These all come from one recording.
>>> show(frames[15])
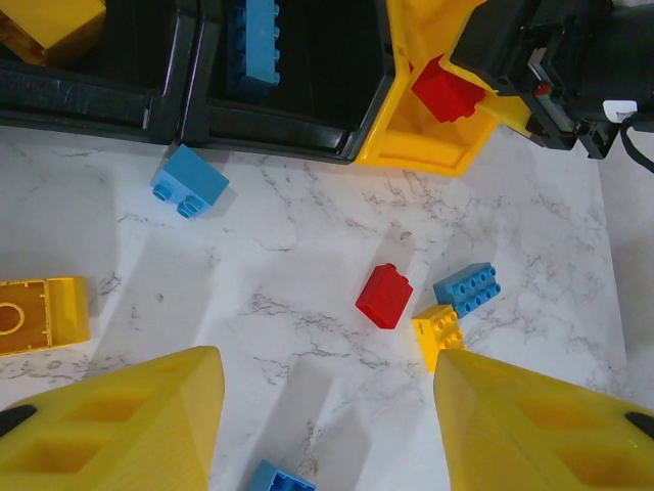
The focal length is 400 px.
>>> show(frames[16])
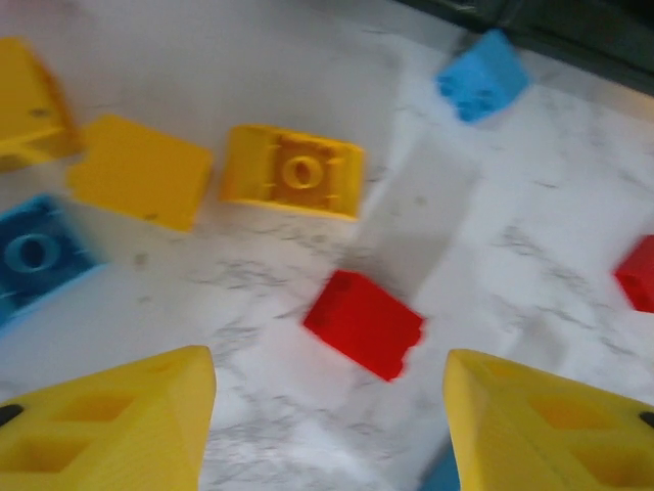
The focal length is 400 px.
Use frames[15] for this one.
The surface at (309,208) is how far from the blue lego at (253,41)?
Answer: 0.113 meters
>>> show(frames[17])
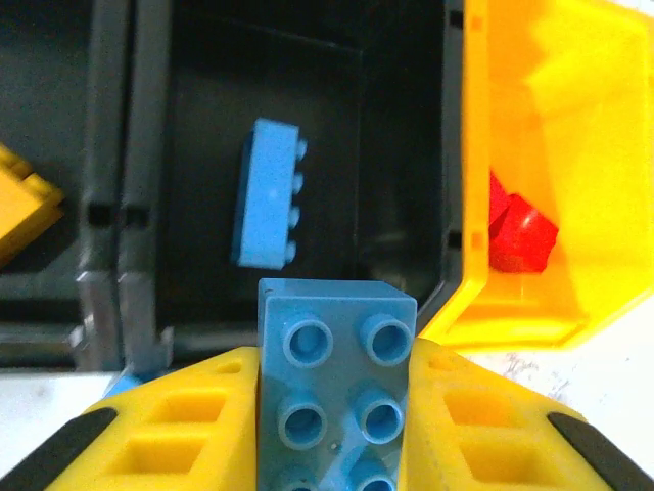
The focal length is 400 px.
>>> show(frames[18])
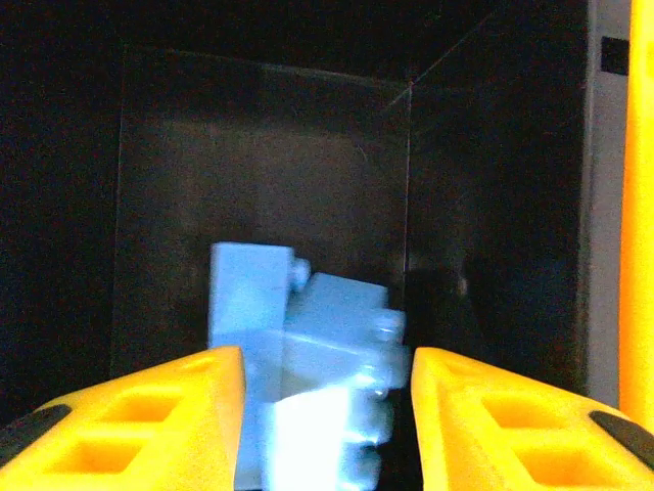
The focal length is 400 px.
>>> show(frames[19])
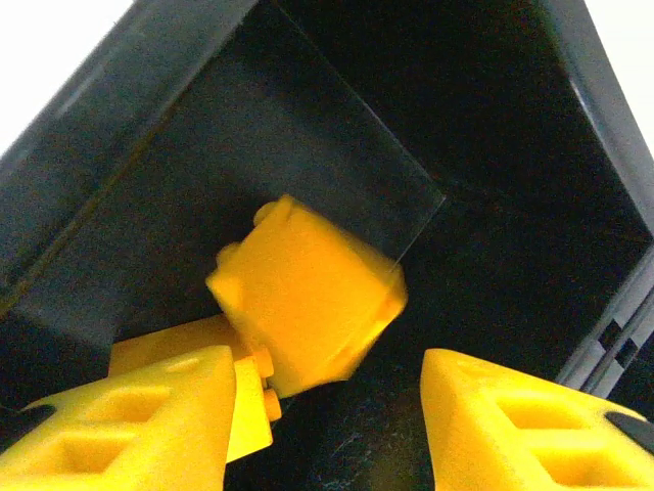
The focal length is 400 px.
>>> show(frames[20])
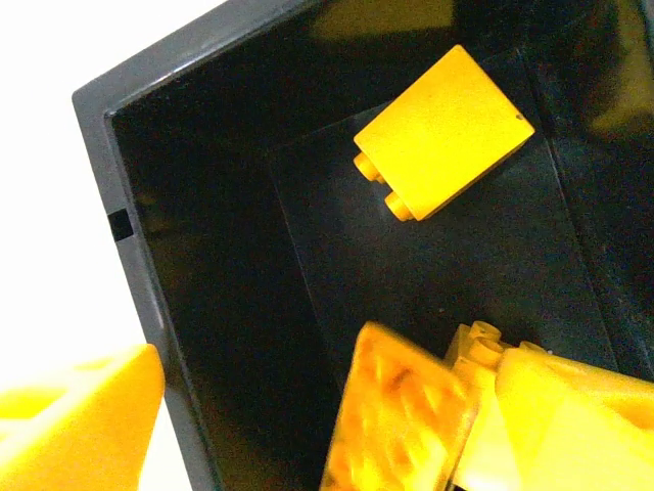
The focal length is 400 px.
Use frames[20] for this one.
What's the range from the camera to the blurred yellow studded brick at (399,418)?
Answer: 0.114 meters
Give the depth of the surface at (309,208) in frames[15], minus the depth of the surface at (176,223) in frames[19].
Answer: 0.166 meters
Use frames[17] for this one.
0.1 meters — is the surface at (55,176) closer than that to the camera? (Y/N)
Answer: N
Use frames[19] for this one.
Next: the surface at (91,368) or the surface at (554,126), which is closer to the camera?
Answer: the surface at (554,126)
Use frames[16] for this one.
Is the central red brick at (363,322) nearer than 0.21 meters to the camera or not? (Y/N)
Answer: Y
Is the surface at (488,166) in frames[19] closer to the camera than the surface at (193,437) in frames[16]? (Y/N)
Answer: N
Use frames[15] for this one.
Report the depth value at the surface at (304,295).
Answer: 0.276 meters
